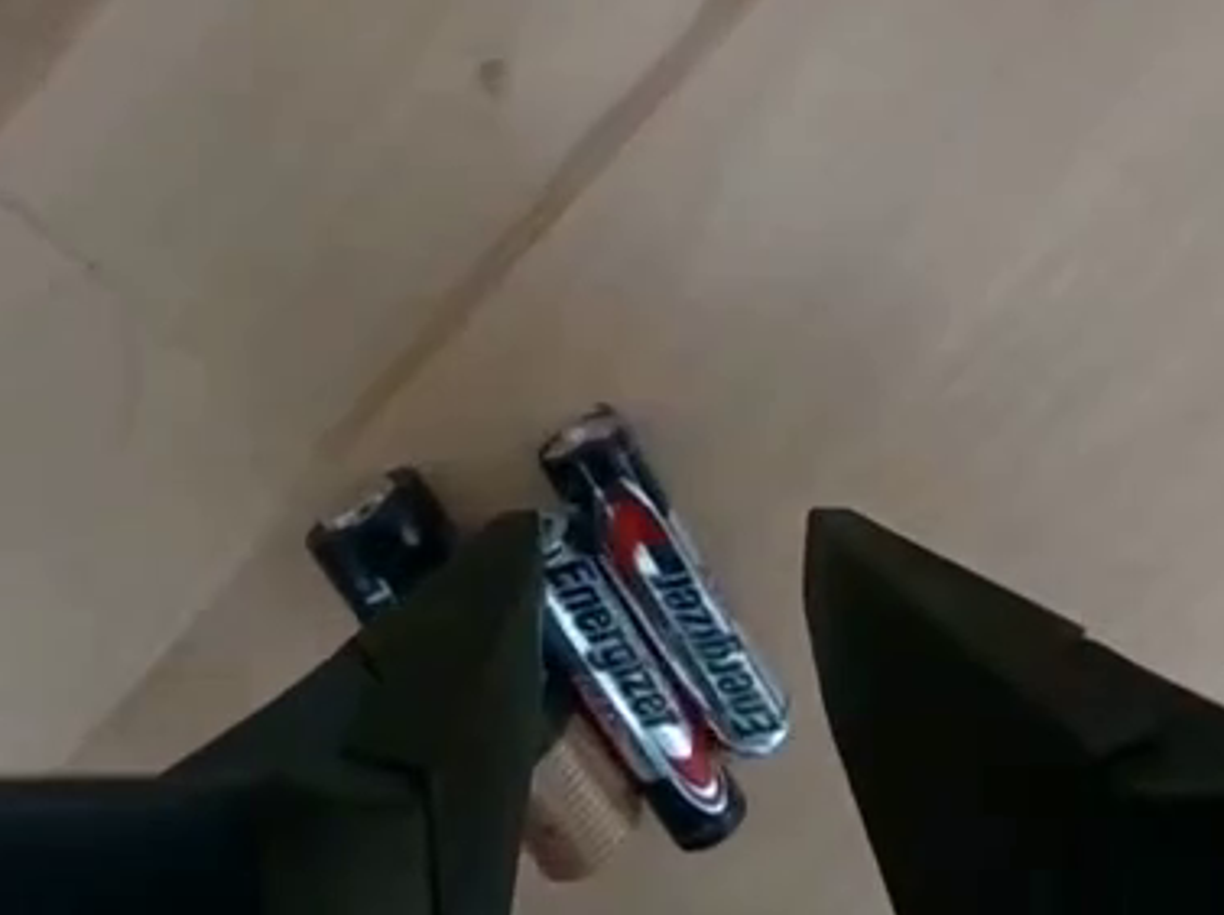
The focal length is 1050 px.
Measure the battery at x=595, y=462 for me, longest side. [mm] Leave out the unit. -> 44
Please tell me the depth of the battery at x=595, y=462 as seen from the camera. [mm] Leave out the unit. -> 111
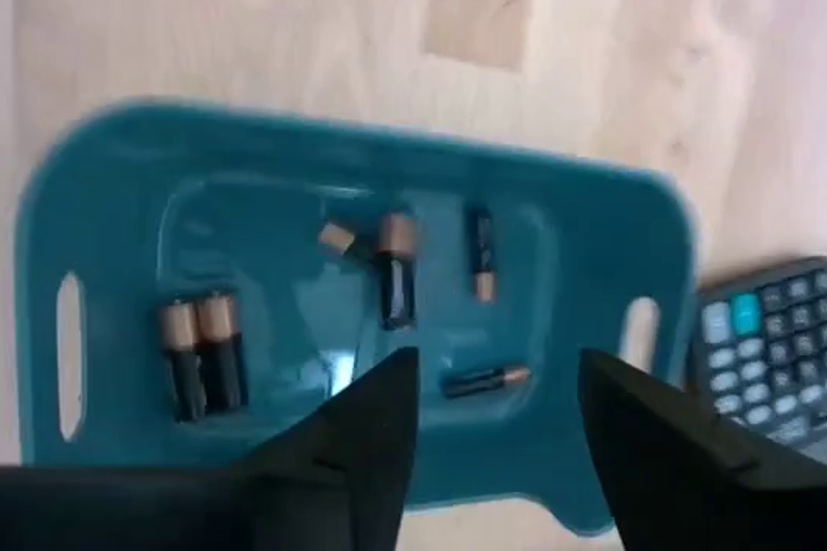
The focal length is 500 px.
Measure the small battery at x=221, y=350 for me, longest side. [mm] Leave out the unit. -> 48
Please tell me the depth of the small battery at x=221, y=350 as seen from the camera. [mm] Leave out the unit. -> 196
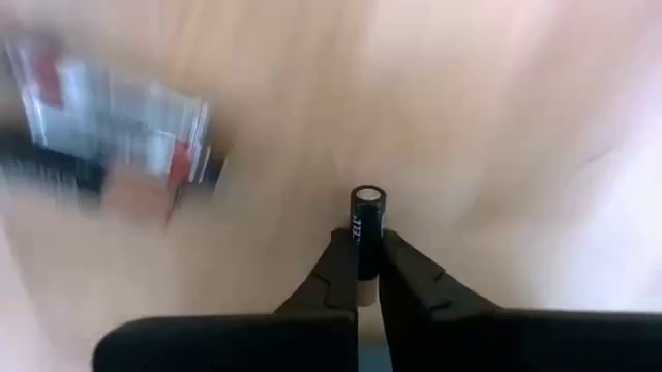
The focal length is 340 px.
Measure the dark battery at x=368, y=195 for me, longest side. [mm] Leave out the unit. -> 27
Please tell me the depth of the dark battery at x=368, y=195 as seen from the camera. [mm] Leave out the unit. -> 97
